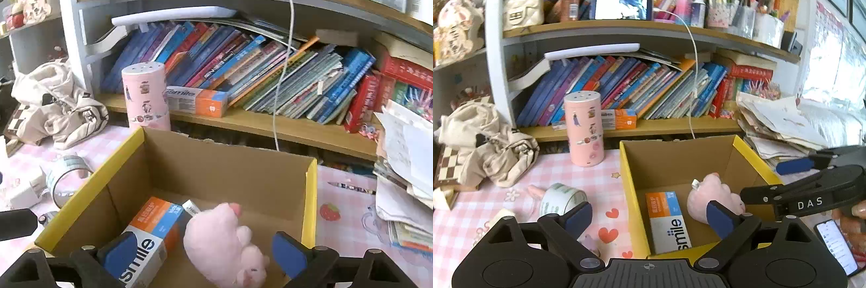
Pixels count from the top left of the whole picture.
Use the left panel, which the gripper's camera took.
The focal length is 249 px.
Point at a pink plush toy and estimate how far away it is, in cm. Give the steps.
Pixel: (225, 247)
Endpoints: (196, 269), (251, 238)
Span in the image = sqrt((251 - 196)^2 + (269 - 238)^2) = 63 px
Actual span ≈ 7.0 cm
Depth = focal length * actual span / span in the image = 249 * 7.0 / 63 = 27.7 cm
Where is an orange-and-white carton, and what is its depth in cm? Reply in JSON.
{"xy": [149, 240], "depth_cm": 28.7}
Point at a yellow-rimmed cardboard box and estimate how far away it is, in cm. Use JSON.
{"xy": [311, 194], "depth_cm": 24.3}
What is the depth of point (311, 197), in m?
0.241
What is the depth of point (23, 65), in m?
0.678
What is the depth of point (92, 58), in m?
0.528
